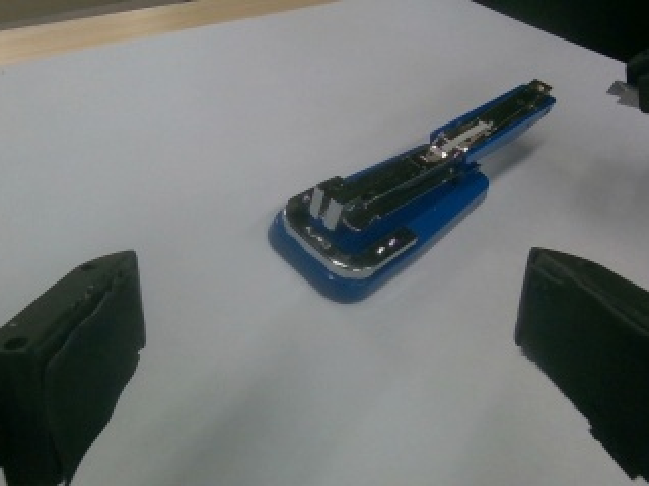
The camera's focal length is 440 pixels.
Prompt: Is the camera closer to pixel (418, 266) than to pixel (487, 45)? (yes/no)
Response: yes

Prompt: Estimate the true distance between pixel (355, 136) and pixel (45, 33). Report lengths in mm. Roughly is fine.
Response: roughly 285mm

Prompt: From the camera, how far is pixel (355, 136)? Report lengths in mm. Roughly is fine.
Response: roughly 288mm

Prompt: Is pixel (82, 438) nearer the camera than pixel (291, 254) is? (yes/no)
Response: yes

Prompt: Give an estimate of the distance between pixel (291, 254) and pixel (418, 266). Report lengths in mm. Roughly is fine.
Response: roughly 64mm

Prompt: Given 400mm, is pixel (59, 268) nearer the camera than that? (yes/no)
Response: yes

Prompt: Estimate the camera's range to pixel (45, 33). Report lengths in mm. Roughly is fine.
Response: roughly 349mm

